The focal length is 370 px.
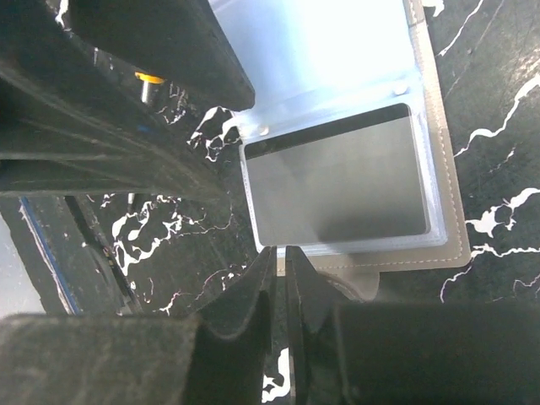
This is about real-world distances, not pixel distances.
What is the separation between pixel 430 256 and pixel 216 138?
13.5 centimetres

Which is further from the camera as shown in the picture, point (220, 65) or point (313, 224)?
point (313, 224)

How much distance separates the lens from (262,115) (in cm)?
19.1

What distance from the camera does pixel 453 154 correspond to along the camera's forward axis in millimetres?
148

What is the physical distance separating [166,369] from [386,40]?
6.26 inches

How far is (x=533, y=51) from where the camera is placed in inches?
5.04

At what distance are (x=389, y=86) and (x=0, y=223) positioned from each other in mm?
445

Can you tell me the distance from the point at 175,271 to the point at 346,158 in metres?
0.158

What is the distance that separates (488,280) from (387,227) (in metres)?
0.047

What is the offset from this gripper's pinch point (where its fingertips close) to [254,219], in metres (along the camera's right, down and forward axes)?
(-0.012, -0.011, 0.045)

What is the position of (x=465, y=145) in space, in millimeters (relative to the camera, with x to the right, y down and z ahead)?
(79, -23, 145)

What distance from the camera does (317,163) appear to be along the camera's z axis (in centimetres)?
16.9

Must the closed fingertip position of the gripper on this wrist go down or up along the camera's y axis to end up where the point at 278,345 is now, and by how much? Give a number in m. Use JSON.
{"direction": "down", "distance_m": 0.065}

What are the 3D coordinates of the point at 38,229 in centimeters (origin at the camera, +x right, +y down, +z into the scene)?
(-23.1, 2.7, 37.1)

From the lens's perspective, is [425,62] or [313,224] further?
[313,224]

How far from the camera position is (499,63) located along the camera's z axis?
0.134 m

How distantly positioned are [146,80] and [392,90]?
15.3cm

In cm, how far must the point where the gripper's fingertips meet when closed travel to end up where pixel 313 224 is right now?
3.2

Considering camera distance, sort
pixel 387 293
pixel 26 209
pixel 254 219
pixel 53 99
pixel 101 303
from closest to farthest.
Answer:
pixel 53 99
pixel 387 293
pixel 254 219
pixel 101 303
pixel 26 209

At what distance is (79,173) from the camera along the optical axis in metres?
0.131

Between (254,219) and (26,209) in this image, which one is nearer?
(254,219)

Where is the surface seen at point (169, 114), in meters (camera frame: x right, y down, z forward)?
(-0.065, -0.057, 0.239)

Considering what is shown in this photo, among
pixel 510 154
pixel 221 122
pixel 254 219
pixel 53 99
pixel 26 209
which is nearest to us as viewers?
pixel 53 99

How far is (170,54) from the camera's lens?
14.5 centimetres

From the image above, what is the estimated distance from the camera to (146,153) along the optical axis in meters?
0.116

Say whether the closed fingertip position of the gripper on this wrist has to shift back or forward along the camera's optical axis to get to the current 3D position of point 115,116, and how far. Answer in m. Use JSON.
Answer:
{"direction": "back", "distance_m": 0.051}

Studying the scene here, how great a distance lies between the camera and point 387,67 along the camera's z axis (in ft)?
0.509
